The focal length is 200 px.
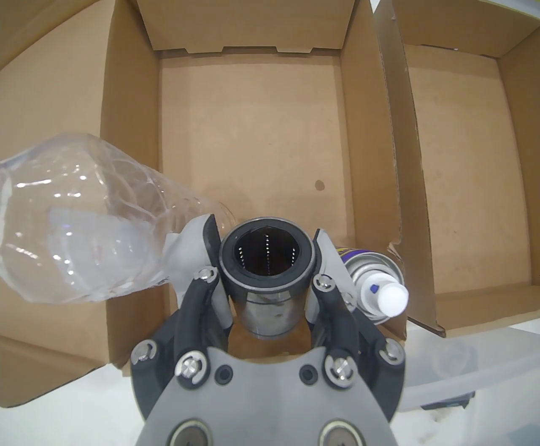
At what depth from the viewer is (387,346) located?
0.232ft

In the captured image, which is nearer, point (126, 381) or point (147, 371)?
point (147, 371)

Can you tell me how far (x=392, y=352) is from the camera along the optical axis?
69 mm

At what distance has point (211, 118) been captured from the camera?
0.210 m

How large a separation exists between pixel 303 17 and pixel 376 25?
0.067 meters

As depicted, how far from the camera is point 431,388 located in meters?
0.113

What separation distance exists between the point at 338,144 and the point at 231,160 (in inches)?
4.56

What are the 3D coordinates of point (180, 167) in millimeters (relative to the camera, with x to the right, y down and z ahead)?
(-88, -65, 207)

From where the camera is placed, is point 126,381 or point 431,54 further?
point 431,54

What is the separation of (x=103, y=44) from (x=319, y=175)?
8.61 inches

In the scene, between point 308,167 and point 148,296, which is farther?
point 308,167

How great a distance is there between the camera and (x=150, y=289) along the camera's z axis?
183 millimetres

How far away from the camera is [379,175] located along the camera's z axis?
0.168 meters

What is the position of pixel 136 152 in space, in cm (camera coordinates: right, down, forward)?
(-11.4, -6.9, 17.4)

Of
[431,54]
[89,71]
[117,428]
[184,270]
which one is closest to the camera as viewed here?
[184,270]

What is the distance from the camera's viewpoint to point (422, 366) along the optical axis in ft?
0.679

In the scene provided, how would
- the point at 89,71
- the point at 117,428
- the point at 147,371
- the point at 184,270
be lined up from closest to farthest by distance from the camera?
the point at 147,371
the point at 184,270
the point at 89,71
the point at 117,428

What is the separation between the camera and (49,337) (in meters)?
0.148

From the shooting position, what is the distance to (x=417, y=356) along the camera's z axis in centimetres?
20.7

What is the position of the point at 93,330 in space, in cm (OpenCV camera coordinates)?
(-12.4, 7.2, 13.8)

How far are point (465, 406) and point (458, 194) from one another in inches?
9.99

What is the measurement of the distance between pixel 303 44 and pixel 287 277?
0.239 meters
